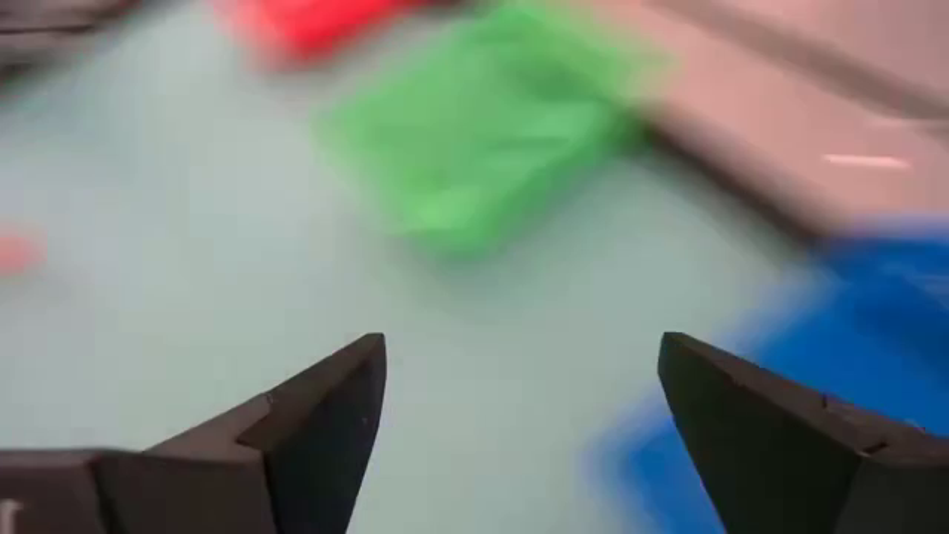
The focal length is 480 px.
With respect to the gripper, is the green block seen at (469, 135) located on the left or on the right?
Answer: left
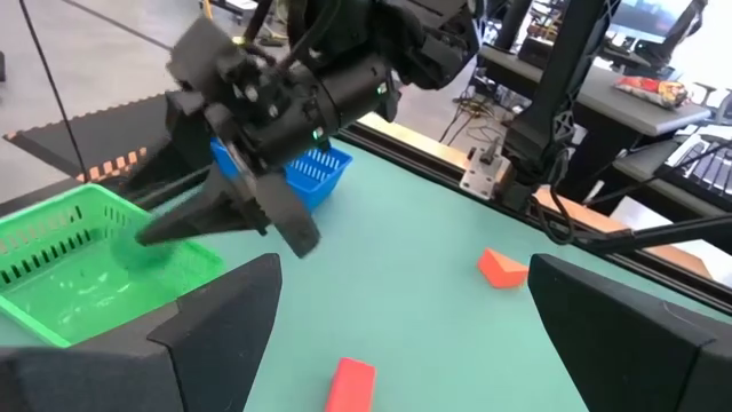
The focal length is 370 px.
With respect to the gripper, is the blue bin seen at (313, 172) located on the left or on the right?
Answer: left
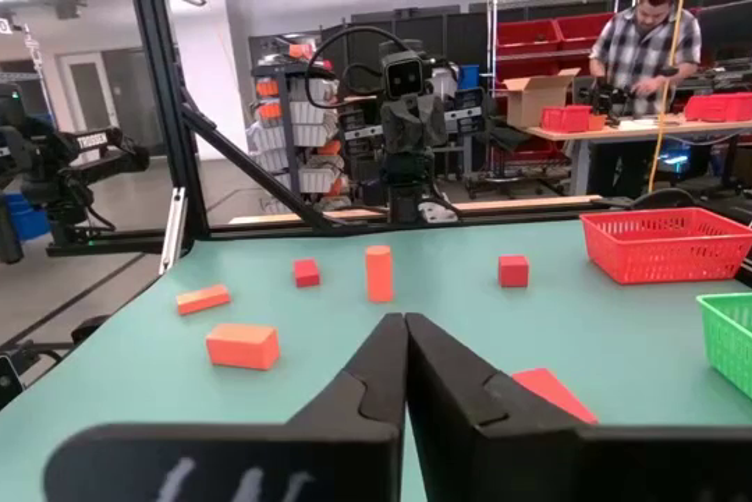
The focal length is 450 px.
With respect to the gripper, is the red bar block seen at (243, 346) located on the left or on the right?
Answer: left
